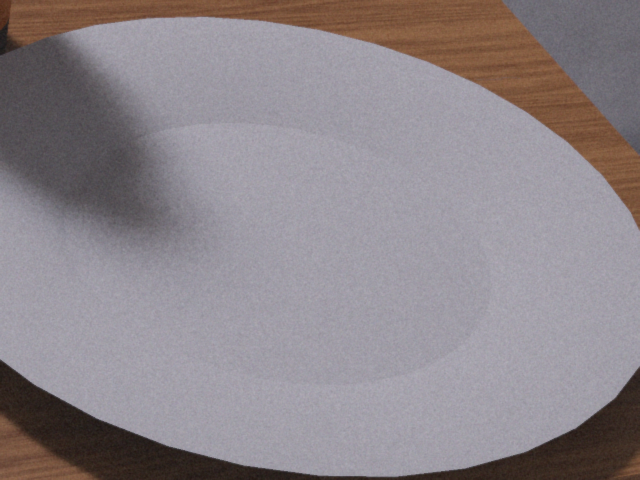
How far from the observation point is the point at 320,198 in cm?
65.5

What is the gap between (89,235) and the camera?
0.617 meters

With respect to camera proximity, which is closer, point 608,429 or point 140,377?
point 140,377

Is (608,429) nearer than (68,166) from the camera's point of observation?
Yes

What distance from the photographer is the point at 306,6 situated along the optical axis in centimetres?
76.5

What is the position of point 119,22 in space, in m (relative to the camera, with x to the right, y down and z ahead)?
(-0.069, -0.074, 0.699)

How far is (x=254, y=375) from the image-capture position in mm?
577

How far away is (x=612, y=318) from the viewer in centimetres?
61.5

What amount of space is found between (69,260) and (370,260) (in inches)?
3.70

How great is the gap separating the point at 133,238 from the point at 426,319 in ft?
0.302

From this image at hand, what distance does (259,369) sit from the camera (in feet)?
1.903

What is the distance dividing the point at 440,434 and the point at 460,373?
3.6 cm

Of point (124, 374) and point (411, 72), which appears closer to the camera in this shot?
point (124, 374)

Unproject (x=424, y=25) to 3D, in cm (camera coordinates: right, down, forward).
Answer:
(3.9, -8.1, 77.0)

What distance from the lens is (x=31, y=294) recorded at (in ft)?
1.895

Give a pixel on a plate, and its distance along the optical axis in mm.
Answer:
[303, 250], 630 mm

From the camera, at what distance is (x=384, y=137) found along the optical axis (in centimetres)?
68.7

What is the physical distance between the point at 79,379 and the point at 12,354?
1.9 cm
